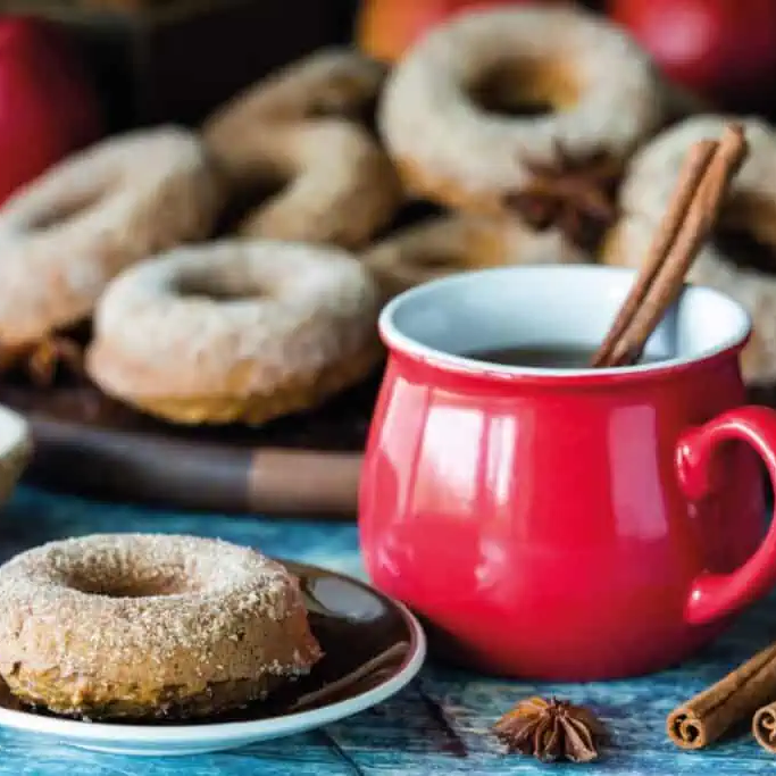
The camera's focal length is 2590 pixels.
breadth of the cinnamon stick near column 674, row 244 - 0.4 inches.
the brown saucer near column 336, row 626 distance to camera - 24.0 inches.
3D distance between the red mug near column 573, row 478 and the brown saucer near column 336, row 626 - 2.6 inches.
the red mug near column 573, row 478 z-depth - 23.5 inches.
